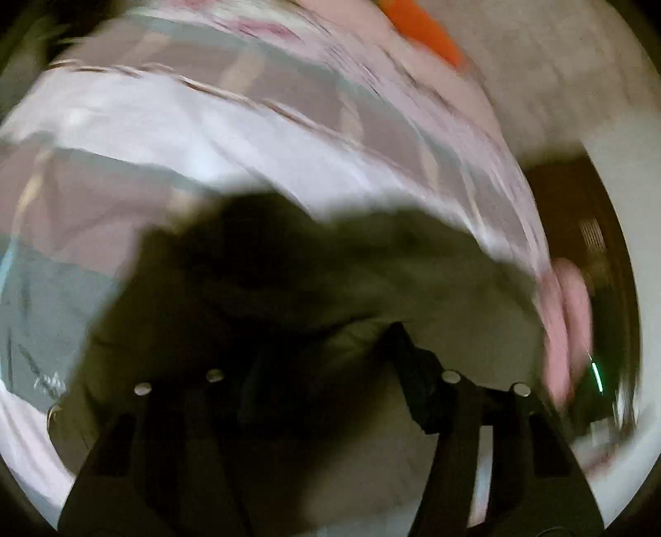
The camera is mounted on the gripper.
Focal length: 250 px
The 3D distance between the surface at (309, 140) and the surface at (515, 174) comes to 47.7 in.
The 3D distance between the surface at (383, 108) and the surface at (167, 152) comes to 16.5 in.
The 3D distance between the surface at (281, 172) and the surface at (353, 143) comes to 5.7 in.
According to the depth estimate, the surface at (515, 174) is 38.2 in from the camera.
